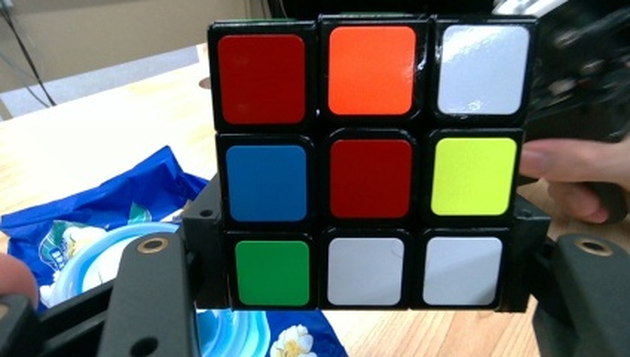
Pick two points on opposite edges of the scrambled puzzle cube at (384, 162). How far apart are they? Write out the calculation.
Actual size ≈ 6.4 cm
Opposite edges: (217, 162), (517, 162)
Size in pixels = 517 - 217 = 300 px
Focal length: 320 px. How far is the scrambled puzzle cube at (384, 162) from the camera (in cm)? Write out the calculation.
Depth = focal length × actual size / size in pixels = 320 × 6.4 / 300 = 6.8 cm
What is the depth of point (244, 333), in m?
0.15
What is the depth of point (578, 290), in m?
0.06
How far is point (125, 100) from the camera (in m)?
0.39
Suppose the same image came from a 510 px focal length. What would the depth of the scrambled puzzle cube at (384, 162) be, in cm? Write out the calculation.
Depth = focal length × actual size / size in pixels = 510 × 6.4 / 300 = 10.9 cm
